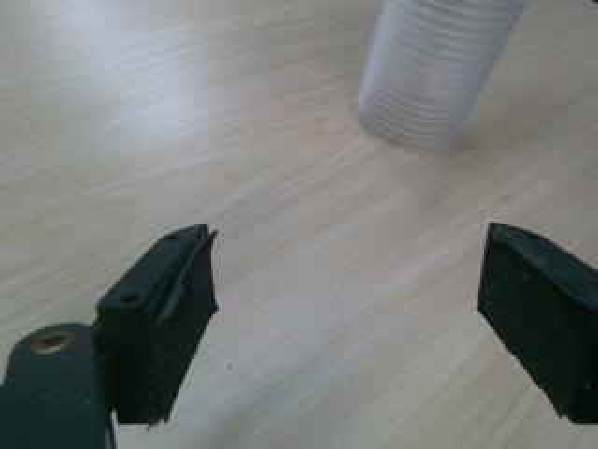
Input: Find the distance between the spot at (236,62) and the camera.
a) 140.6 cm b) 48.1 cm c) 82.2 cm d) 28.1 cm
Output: d
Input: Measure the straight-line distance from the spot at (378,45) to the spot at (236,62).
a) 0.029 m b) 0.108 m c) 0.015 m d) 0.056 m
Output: b
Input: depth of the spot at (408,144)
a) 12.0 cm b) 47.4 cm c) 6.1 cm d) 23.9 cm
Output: d
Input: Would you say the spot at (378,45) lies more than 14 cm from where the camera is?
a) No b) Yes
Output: b
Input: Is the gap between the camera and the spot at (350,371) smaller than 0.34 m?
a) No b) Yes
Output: b
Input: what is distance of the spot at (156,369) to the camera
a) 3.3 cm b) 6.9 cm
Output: b
